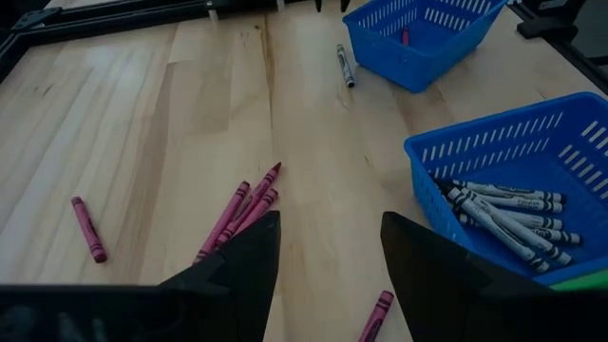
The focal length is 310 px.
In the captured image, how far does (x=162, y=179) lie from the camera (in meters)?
0.296

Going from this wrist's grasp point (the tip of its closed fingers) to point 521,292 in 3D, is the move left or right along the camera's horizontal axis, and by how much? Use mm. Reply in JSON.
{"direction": "right", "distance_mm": 30}

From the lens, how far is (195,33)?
46.1 cm

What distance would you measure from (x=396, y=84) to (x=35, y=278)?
38.0 centimetres

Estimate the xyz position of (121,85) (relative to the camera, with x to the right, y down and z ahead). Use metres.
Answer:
(-0.243, -0.115, 0.400)

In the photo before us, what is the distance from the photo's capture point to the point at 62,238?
267 mm

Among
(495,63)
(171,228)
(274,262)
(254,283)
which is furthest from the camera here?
(495,63)

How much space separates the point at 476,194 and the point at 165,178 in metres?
0.273

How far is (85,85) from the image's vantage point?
41.2 cm

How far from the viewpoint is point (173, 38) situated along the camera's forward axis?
18.11 inches

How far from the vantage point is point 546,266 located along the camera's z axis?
20.2 centimetres

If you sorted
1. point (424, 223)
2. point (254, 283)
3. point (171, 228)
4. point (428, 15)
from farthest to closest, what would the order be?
point (428, 15) → point (171, 228) → point (424, 223) → point (254, 283)

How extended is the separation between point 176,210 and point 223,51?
24.9 cm

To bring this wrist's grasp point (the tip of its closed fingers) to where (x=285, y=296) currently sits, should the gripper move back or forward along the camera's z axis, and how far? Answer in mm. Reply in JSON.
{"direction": "forward", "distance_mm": 108}

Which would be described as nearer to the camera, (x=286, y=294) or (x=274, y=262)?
(x=274, y=262)

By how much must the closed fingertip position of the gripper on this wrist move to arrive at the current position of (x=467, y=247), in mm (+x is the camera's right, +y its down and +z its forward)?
(79, 21, 59)

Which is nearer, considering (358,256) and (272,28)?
(358,256)

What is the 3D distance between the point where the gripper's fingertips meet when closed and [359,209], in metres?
0.148

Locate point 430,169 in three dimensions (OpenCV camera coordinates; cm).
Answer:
(9.8, -0.3, 24.2)

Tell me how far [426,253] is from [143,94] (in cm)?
40.4

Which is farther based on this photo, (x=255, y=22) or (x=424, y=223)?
(x=255, y=22)

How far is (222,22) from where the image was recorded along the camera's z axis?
474mm

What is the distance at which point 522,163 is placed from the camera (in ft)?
0.845

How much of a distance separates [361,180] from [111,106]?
0.319m

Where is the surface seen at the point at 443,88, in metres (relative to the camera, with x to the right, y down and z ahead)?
(0.148, -0.092, 0.330)

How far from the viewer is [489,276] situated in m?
0.062

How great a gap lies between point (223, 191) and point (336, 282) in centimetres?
12.9
